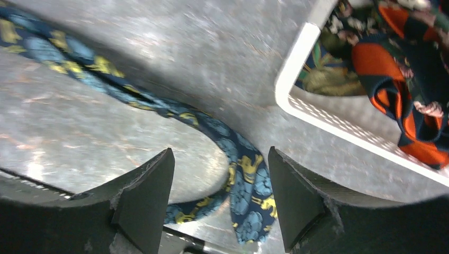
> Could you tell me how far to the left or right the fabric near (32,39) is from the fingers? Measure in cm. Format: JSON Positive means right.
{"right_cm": -21.0}
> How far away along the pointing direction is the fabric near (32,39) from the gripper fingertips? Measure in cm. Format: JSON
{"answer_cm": 15.2}
